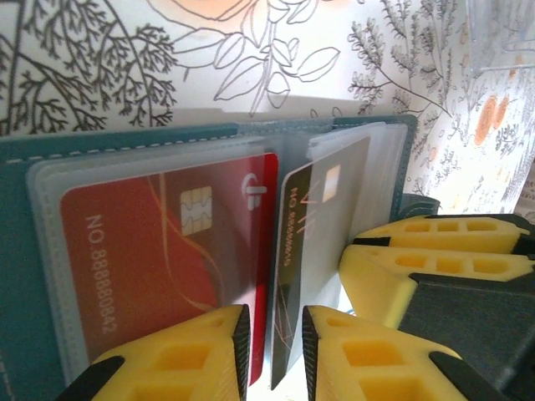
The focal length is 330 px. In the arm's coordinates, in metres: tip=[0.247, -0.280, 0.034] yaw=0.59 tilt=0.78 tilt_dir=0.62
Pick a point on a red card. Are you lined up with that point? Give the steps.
Red card: pixel (158, 242)
Going straight down, the gripper lands at: (260, 308)
Error right in the picture ≈ -0.027 m
Error up in the picture ≈ 0.036 m
Picture right, in the arm's axes = (cos(yaw), sin(yaw)) = (cos(0.59), sin(0.59)) = (0.831, 0.556)
Picture up, in the arm's axes = (-sin(yaw), cos(yaw)) = (-0.556, 0.831)
Move = error right * picture right + error up * picture up = -0.027 * (0.831, 0.556) + 0.036 * (-0.556, 0.831) = (-0.042, 0.015) m
New position = tip + move = (0.247, -0.280) + (-0.042, 0.015) = (0.205, -0.265) m
Distance to move = sqrt((-0.042)^2 + 0.015^2) = 0.045 m
Lined up (within 0.02 m)? 0.045 >= 0.02, so no
